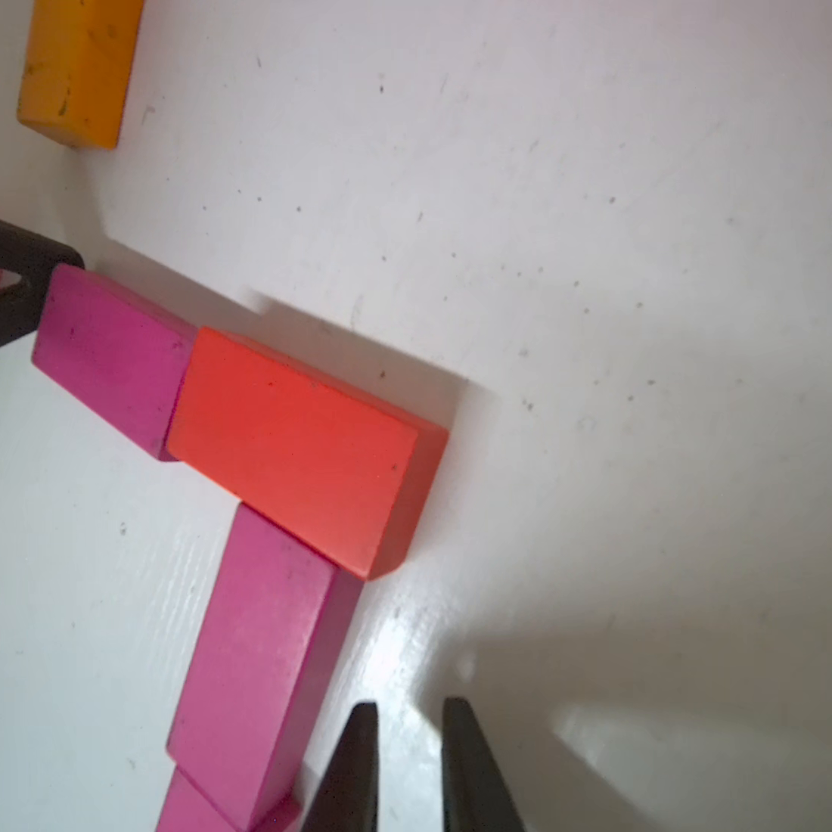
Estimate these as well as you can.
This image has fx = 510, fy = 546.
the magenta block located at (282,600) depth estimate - 102 millimetres
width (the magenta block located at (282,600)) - 30 millimetres
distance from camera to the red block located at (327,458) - 94 millimetres
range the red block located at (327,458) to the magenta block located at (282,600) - 30 millimetres
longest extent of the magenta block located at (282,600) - 60 millimetres
